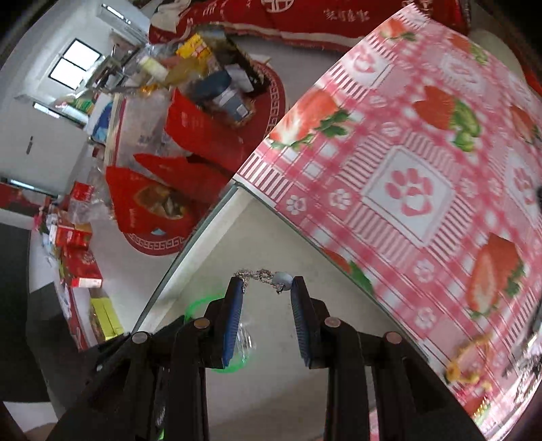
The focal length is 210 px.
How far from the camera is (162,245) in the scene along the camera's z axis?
0.544 metres

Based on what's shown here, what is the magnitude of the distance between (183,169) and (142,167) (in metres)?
0.241

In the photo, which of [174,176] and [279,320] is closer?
[279,320]

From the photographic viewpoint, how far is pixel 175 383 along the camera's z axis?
43mm

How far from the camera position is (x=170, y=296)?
8.28 inches

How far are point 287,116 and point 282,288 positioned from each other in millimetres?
153

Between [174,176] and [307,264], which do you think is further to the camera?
[174,176]

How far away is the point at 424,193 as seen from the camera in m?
0.142

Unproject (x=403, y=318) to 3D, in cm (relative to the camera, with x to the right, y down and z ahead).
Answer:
(11.4, 7.2, 13.4)

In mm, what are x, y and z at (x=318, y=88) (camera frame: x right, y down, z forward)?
(54, -147, 172)

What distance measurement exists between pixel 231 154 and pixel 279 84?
27.3cm

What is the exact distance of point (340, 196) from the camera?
17.4 cm

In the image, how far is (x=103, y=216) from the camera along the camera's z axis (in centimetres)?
44.9

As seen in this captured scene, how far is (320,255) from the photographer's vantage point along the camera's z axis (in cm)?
16.5

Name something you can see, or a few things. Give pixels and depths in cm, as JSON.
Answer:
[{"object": "pale bead", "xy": [283, 280], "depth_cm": 12.6}, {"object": "strawberry cloth", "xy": [407, 169], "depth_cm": 15.1}]

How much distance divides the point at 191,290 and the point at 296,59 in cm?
123.2

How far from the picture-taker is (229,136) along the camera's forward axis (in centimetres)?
42.3

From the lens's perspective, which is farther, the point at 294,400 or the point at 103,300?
the point at 103,300
